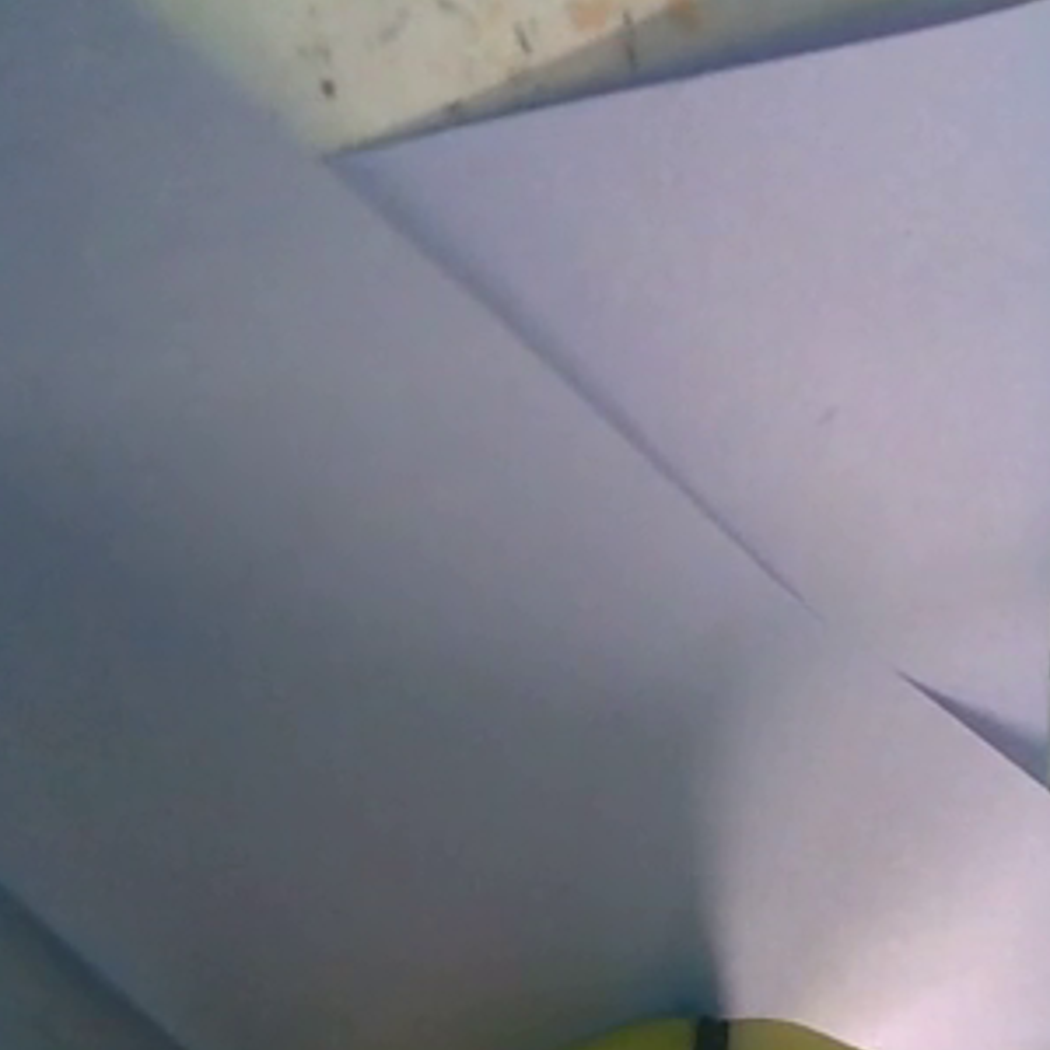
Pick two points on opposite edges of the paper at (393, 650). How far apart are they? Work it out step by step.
True size: about 3.6 cm
Endpoints: (110, 979), (597, 414)
Size in pixels = sqrt((597 - 110)^2 + (979 - 414)^2) = 746 px
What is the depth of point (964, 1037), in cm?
11.3
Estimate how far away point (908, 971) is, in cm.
10.4
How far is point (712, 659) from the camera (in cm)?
8.0
